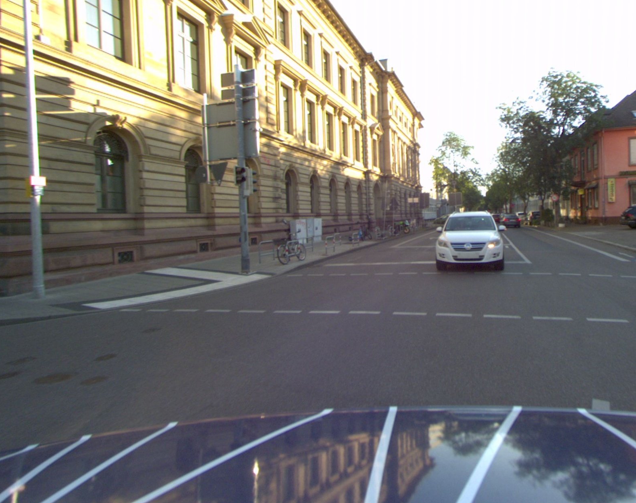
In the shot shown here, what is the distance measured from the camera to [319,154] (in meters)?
23.8

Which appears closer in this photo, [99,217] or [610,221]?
[99,217]

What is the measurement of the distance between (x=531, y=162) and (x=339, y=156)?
729 inches

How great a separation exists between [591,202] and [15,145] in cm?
3863

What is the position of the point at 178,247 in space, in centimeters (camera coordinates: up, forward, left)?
(18, 1372, 446)

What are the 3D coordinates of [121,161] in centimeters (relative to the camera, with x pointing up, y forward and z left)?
(280, 1256, 577)

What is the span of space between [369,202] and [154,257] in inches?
926

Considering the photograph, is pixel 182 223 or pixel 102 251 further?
pixel 182 223

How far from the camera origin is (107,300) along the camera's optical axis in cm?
961

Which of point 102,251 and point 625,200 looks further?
point 625,200

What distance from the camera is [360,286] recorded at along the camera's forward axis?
30.5 feet

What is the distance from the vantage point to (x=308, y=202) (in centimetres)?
2326

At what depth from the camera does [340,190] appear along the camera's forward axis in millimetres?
27775

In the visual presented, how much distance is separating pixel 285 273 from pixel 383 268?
3.20 m

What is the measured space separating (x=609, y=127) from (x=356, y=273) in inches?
1138

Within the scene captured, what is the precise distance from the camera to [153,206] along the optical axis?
13.0 meters

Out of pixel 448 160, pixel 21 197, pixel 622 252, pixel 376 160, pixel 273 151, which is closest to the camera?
pixel 21 197

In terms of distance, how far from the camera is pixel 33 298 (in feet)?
30.3

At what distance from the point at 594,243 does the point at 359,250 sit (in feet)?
38.9

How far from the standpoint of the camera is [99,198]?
40.0ft

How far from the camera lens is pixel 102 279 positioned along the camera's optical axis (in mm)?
11419

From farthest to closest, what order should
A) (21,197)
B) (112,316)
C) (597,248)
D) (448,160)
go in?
(448,160) → (597,248) → (21,197) → (112,316)

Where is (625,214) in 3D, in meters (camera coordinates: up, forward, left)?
(2.40, 21.30, -21.10)
